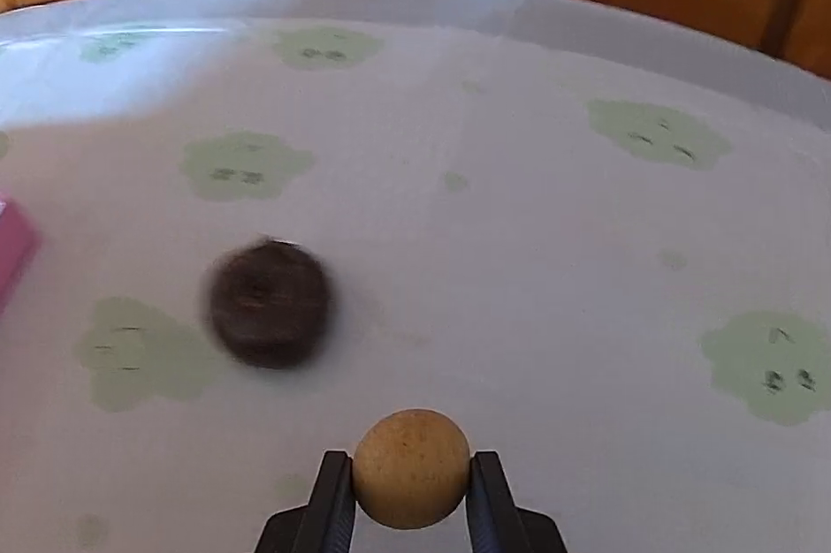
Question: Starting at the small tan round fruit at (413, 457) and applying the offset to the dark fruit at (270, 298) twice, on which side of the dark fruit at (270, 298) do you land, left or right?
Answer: Left

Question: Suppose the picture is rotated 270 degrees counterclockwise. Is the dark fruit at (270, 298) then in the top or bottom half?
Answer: Top

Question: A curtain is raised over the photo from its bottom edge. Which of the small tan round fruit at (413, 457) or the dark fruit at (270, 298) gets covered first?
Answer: The small tan round fruit

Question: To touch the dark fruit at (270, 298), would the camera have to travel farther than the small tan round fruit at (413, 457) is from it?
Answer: Yes

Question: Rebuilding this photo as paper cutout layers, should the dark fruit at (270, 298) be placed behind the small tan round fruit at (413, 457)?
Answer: Yes

